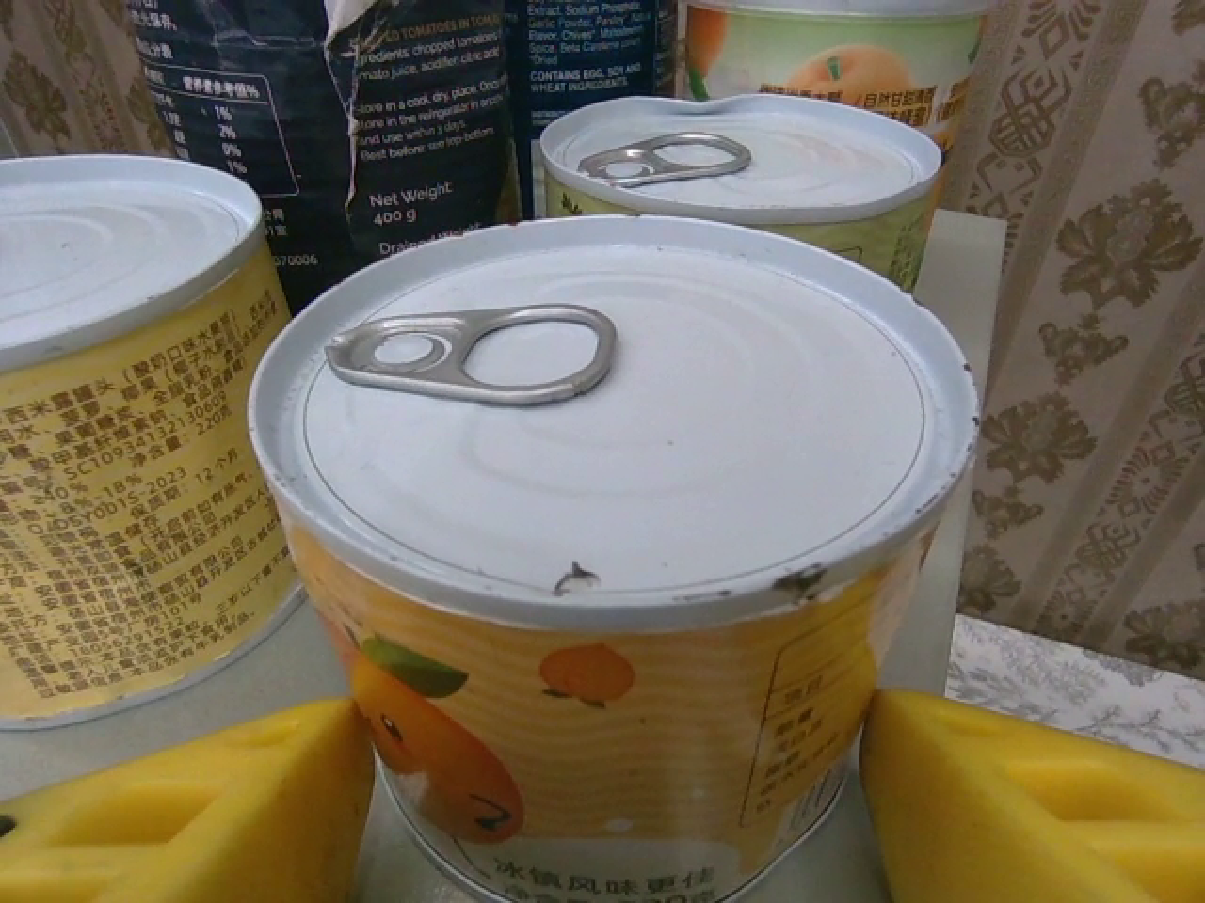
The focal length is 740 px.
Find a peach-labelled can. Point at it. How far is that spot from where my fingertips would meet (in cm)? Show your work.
Where the fingertips would meet: pixel (617, 730), depth ≈ 9.3 cm
Peach-labelled can: pixel (609, 582), depth ≈ 5.3 cm
Forward = object depth - fingertip depth = 5.3 - 9.3 = -4.0 cm
Right of the fingertips ≈ -0.1 cm
Down from the fingertips ≈ -2.6 cm
Straight-line distance = √(forward² + right² + down²) = √((-4.0)² + (-0.1)² + (-2.6)²) = 4.8 cm
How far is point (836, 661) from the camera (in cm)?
6.2
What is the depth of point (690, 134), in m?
0.143
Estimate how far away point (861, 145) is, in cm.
14.1
